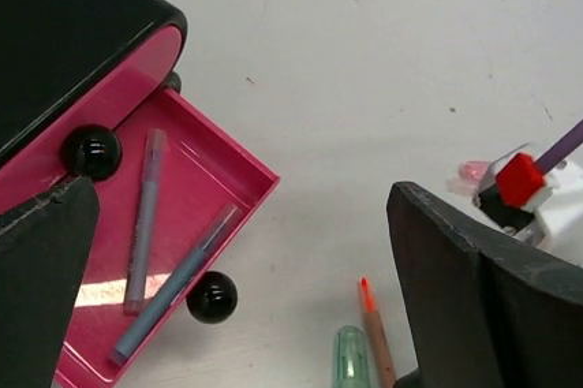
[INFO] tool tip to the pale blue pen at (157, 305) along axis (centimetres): 3
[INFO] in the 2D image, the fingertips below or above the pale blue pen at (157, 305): above
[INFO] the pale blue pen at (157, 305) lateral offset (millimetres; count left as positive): 52
